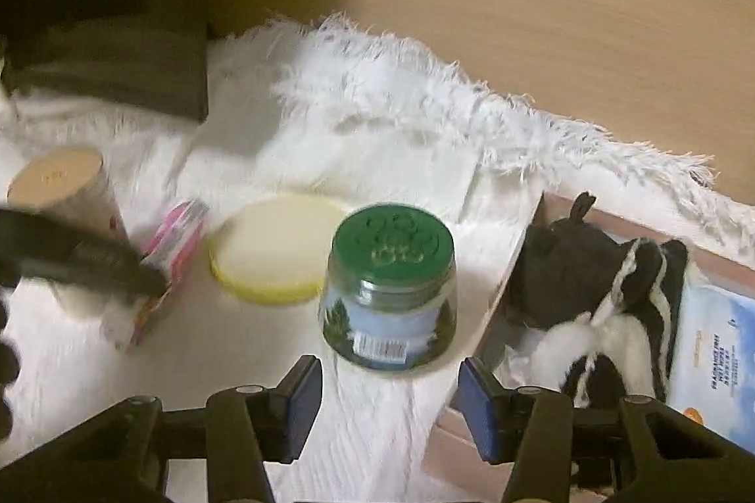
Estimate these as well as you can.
Someone meant to say 'the left one' of the green-lidded jar and the blue-white wipes pack, as the camera sees them, but said 'the right one' by mistake. Which did they intend, the blue-white wipes pack or the green-lidded jar?
The green-lidded jar
If a printer prints this photo starting from its top edge, which of the green-lidded jar or the blue-white wipes pack gets printed first?
The green-lidded jar
Which direction, left or right, must x grow across the image so that the blue-white wipes pack gets a larger x than the green-lidded jar?
Right
